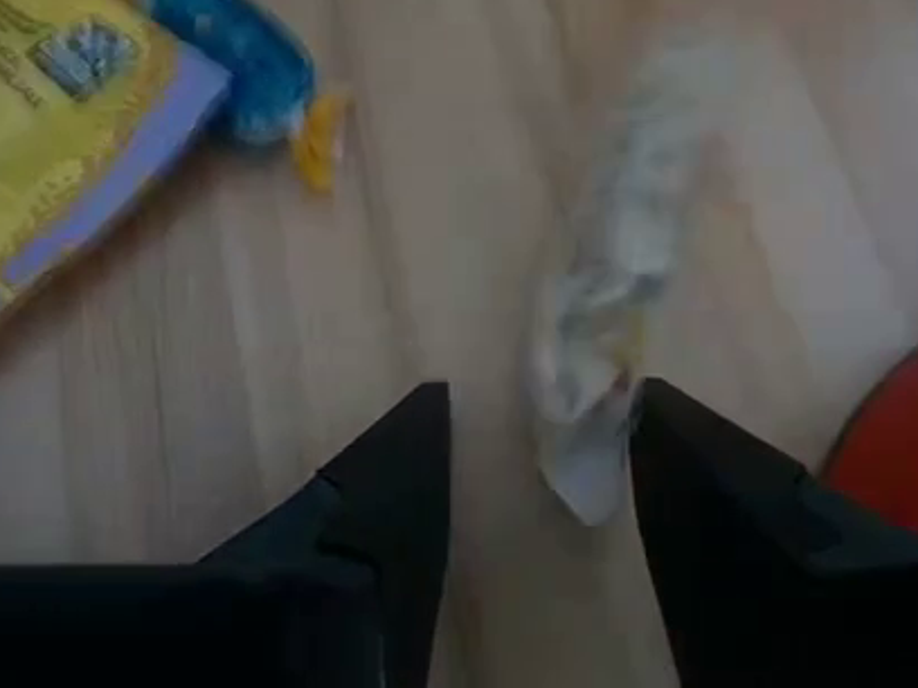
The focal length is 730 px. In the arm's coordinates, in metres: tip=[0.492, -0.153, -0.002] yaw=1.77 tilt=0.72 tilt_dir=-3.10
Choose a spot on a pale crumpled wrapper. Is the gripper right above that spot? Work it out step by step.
Pale crumpled wrapper: pixel (613, 284)
Where the gripper would land: (519, 415)
Offset right in the image ≈ 0.016 m
Offset up in the image ≈ 0.021 m
Image right, in the arm's axes = (cos(yaw), sin(yaw)) = (cos(1.77), sin(1.77)) = (-0.198, 0.980)
Image up, in the arm's axes = (-sin(yaw), cos(yaw)) = (-0.980, -0.198)
Move = offset right × image right + offset up × image up = 0.016 × (-0.198, 0.980) + 0.021 × (-0.980, -0.198) = (-0.024, 0.012) m
New position = tip + move = (0.492, -0.153) + (-0.024, 0.012) = (0.468, -0.141) m
Length of the move = √((-0.024)² + 0.012²) = 0.027 m
Lined up (within 0.02 m)? 0.027 ≥ 0.02, so no
